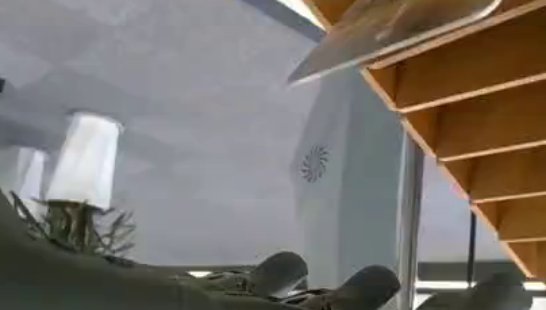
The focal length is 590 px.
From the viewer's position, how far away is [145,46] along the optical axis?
215.6 cm

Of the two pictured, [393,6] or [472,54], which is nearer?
[393,6]

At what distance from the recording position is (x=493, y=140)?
0.20 m

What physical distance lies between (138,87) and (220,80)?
1.373 feet

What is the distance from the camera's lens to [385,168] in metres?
1.39

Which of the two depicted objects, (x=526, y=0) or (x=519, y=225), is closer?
(x=526, y=0)

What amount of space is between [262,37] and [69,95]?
3.901ft

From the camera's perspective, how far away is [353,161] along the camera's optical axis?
4.405ft

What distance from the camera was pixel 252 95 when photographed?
7.960 feet

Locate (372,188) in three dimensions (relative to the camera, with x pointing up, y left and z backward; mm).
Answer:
(-79, -236, -1359)

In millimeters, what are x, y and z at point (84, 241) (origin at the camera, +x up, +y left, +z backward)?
(-399, 852, -2825)

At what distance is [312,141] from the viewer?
1451 mm

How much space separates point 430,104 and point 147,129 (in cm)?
293.3

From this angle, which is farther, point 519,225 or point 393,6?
point 519,225

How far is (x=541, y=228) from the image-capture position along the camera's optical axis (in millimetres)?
220

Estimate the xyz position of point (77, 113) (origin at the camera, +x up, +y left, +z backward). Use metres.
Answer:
(0.202, 0.924, -2.967)

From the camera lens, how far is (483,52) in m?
0.18

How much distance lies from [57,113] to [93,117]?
0.20 meters

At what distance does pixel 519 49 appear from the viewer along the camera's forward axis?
170 millimetres

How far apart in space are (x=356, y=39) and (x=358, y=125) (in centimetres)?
125.7

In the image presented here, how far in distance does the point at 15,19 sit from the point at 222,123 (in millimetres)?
977
